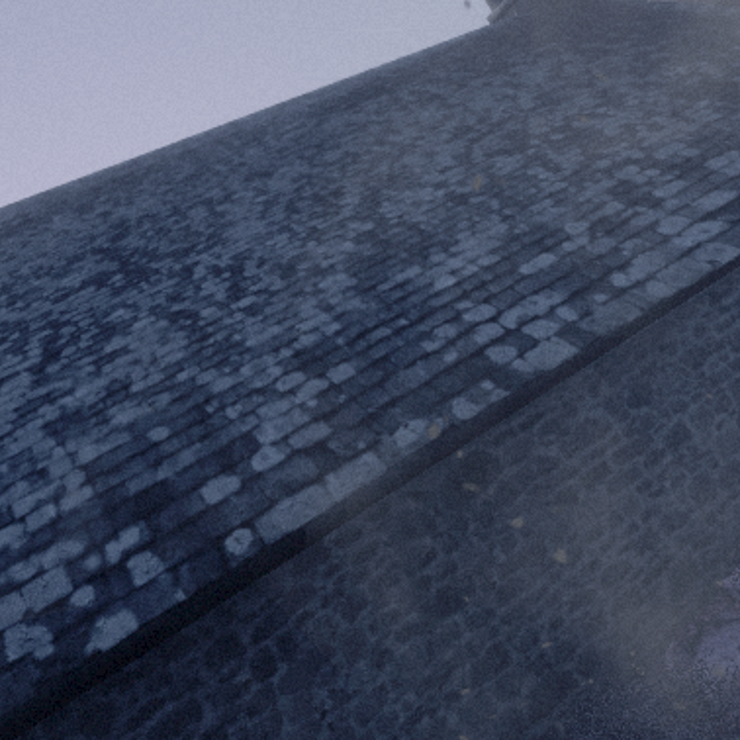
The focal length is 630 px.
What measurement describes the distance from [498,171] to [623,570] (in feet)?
19.1

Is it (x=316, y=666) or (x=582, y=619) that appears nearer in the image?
(x=316, y=666)

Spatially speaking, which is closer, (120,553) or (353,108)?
(120,553)

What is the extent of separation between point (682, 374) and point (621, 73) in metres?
7.53

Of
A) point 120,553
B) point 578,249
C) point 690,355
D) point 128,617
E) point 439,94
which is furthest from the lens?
point 439,94

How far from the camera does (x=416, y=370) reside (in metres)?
6.77

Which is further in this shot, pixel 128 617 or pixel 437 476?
pixel 437 476

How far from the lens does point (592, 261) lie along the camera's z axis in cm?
798

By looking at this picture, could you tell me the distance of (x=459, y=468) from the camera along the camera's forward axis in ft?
20.7

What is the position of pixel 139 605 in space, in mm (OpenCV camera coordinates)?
(-1852, 1852, 4984)

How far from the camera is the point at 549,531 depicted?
6628mm

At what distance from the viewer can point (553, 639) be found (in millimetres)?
6495

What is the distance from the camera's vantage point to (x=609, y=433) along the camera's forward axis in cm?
707

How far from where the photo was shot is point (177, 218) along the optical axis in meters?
9.78

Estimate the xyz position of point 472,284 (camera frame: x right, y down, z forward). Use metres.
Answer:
(1.18, -1.07, 7.78)

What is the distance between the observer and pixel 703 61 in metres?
12.3

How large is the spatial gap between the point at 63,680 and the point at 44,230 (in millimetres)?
8061

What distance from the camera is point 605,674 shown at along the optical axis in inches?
263

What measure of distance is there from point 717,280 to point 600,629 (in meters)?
4.18

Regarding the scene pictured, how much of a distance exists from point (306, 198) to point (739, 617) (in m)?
7.27

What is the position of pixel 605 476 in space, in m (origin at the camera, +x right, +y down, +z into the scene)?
(2.29, 1.02, 6.98)

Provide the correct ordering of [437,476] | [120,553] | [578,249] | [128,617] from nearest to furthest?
[128,617], [120,553], [437,476], [578,249]

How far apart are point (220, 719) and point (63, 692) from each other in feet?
4.16
